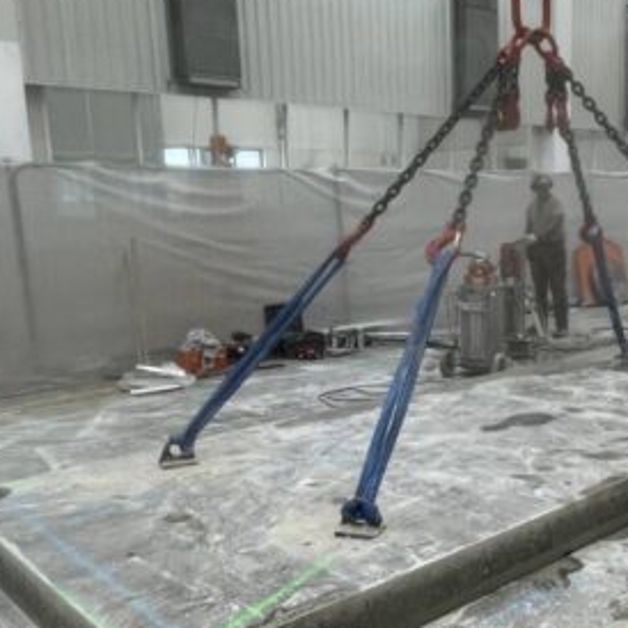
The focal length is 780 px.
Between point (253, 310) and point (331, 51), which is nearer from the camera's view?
point (253, 310)

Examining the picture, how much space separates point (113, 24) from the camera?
876 cm

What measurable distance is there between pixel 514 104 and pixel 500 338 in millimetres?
2499

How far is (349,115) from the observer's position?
410 inches

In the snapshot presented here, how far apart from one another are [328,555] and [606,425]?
2161mm

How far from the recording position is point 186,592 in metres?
2.69

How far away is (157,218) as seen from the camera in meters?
7.63

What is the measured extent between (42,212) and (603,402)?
4828 millimetres

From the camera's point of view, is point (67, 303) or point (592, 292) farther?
point (592, 292)

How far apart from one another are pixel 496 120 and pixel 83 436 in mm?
3458

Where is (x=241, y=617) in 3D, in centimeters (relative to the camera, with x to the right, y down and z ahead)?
(-21, 97, 248)

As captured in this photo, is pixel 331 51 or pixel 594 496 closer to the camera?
pixel 594 496

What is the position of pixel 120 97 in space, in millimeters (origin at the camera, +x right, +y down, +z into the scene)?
(-1916, -2232, 8913)

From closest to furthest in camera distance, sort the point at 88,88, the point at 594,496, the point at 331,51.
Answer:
the point at 594,496, the point at 88,88, the point at 331,51

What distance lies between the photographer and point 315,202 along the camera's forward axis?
27.8ft

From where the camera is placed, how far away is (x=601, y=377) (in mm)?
5516

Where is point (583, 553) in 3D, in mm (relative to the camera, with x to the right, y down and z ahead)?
(1167, 1039, 3136)

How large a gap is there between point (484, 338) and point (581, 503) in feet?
11.4

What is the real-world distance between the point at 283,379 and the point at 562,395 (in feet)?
9.15

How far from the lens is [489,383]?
541 cm

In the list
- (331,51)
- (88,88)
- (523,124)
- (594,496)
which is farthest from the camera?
(523,124)

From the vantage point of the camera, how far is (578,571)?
2982 millimetres

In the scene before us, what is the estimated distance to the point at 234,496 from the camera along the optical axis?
3.51 meters
